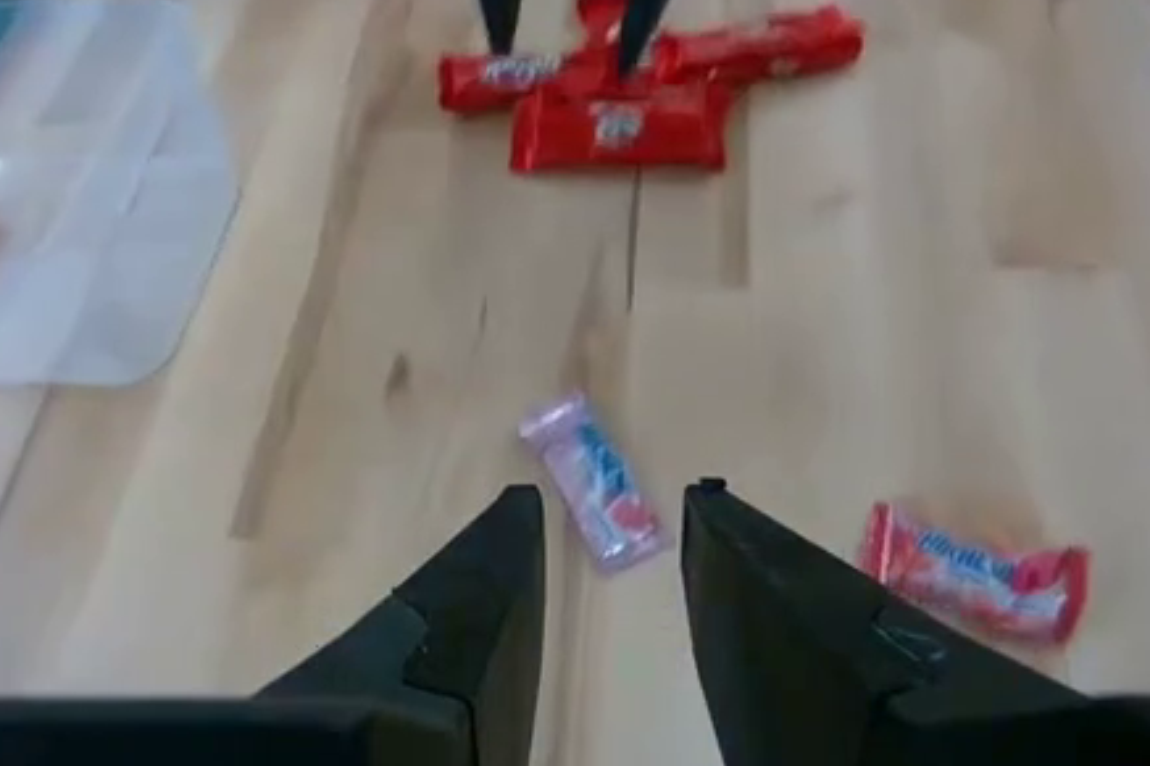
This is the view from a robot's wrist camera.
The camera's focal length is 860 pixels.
Moving from the pink-red candy at <977, 580> to the pink candy at <590, 483>, does the horizontal pixel coordinate increase?
Answer: no
To keep a tool well away from the pink-red candy at <977, 580>, on which side of the pink candy at <590, 483> should it wait, right or left in the image?
Answer: left
